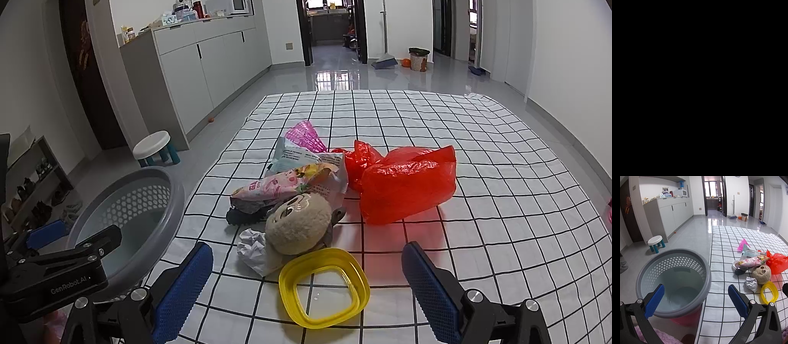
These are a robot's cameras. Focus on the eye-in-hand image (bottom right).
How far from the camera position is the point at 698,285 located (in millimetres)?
387

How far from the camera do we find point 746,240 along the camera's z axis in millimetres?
404

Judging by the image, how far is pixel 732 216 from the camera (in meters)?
2.38

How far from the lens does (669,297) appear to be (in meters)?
0.38

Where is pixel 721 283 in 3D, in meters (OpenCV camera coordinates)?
(0.052, 0.068, 0.219)

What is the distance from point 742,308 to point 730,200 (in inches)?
123.66

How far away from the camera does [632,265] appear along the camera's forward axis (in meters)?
0.91

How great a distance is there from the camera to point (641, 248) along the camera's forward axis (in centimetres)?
128.9

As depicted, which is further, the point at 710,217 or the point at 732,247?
the point at 710,217

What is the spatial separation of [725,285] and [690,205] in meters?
2.82

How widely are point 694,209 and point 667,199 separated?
182.7cm

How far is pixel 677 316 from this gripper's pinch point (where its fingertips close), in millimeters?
100

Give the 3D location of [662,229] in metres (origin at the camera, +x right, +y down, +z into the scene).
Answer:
(-0.686, -0.522, 1.150)

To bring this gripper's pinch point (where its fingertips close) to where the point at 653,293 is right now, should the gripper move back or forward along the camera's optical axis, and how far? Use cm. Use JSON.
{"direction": "back", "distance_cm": 5.4}

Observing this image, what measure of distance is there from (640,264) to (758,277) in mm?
1349

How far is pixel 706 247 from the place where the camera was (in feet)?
3.80

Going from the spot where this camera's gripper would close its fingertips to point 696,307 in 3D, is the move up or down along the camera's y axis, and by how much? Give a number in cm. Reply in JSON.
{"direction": "down", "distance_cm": 7.3}

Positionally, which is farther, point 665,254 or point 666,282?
point 666,282

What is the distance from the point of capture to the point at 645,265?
0.829 ft

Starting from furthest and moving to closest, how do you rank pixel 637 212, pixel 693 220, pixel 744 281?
pixel 693 220, pixel 637 212, pixel 744 281

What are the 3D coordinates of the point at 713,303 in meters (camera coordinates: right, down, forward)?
(0.026, 0.109, 0.175)

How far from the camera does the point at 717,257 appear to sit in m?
0.30

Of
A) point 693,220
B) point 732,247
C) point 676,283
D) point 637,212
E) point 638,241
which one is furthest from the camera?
point 693,220

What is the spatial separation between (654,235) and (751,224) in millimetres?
2836

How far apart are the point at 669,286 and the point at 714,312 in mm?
305

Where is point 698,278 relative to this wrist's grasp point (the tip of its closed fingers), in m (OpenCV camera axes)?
(-0.010, 0.042, 0.219)
